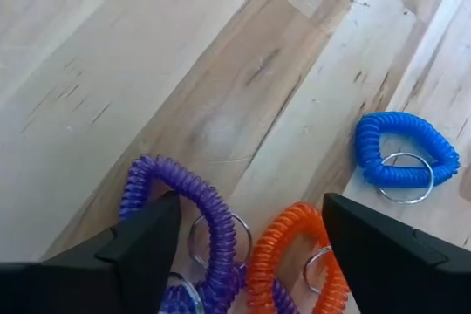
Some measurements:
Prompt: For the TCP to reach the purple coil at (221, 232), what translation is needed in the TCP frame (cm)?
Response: left by 1.1, down by 0.1, back by 1.4

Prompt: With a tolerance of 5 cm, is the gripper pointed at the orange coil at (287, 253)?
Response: yep

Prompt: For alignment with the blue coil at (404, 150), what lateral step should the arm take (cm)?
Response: right by 8.0

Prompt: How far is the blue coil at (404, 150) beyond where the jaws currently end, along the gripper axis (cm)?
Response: 3.8

